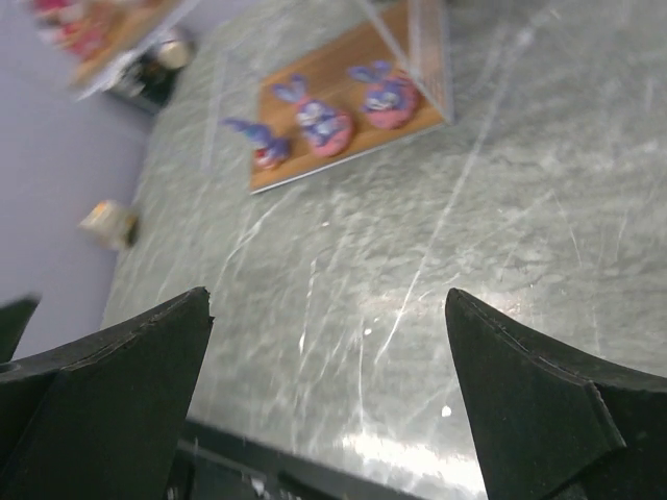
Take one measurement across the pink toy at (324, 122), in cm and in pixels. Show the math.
Actual size ≈ 10.0 cm
Edges: (293, 75), (342, 150)
Size in pixels = √((342 − 293)² + (150 − 75)²) = 90 px
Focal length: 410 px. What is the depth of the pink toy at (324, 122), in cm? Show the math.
Distance from the camera = focal length × actual size ÷ size in pixels = 410 × 10.0 ÷ 90 = 45.6 cm
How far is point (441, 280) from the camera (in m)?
0.383
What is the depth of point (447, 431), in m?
0.343
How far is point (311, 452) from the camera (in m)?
0.417
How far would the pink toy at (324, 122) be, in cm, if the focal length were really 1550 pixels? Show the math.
Distance from the camera = focal length × actual size ÷ size in pixels = 1550 × 10.0 ÷ 90 = 172.2 cm
